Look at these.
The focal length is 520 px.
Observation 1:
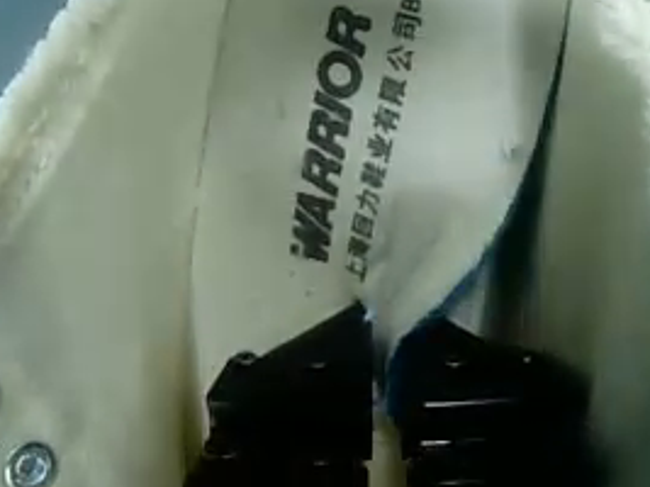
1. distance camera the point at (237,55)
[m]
about 0.091 m
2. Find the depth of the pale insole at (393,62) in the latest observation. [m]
about 0.084 m
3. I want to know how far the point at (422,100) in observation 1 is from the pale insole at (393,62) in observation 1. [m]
about 0.008 m
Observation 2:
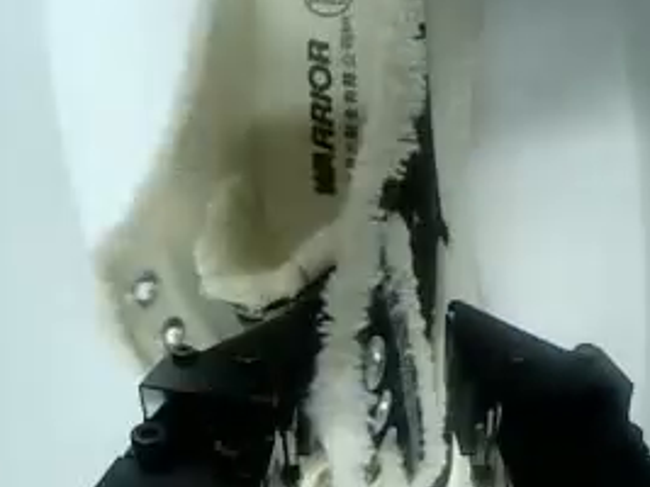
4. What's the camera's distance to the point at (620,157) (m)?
about 0.150 m
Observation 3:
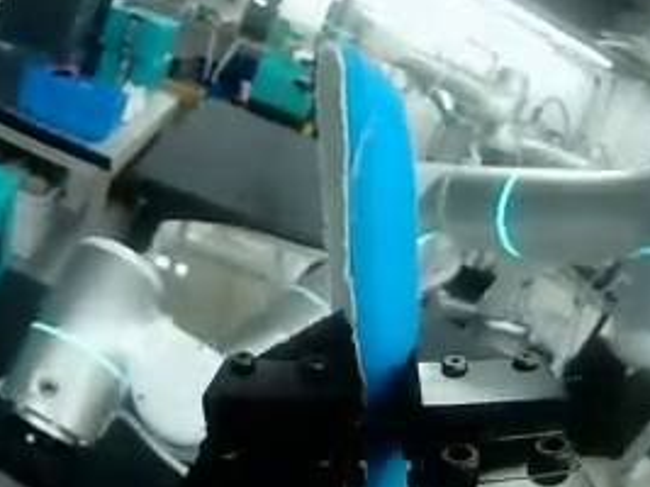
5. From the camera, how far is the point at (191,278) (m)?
about 1.333 m
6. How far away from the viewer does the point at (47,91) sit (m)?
about 1.308 m
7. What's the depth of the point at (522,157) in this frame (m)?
about 1.717 m
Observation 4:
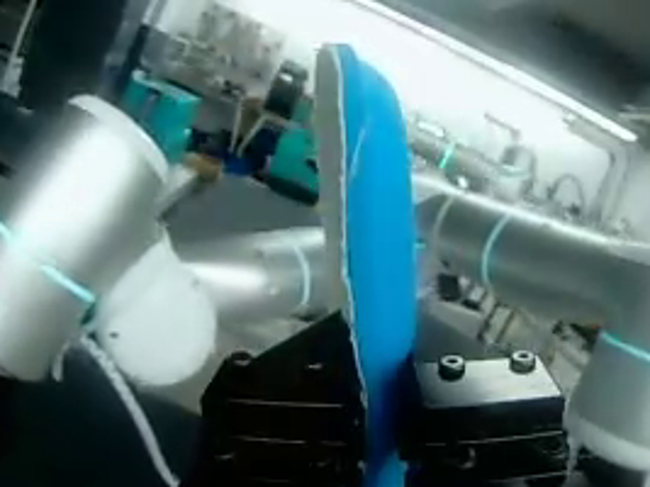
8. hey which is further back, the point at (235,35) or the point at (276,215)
the point at (235,35)
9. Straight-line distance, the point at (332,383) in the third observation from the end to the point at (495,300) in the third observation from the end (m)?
about 0.110 m
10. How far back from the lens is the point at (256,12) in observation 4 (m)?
about 5.615 m
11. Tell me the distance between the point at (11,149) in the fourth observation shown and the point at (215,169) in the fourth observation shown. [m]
about 1.097 m
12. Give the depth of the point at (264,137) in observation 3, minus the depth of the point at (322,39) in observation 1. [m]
1.998 m
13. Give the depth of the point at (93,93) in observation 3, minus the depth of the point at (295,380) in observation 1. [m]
1.271 m
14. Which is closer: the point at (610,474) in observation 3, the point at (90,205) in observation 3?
the point at (90,205) in observation 3
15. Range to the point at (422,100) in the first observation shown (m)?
about 0.084 m
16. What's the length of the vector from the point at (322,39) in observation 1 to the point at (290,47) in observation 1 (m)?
about 0.006 m
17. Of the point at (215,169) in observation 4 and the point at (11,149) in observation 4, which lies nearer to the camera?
the point at (11,149) in observation 4
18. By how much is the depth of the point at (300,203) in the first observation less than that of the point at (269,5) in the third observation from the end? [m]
0.050 m
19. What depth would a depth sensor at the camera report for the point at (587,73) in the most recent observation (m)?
about 5.188 m
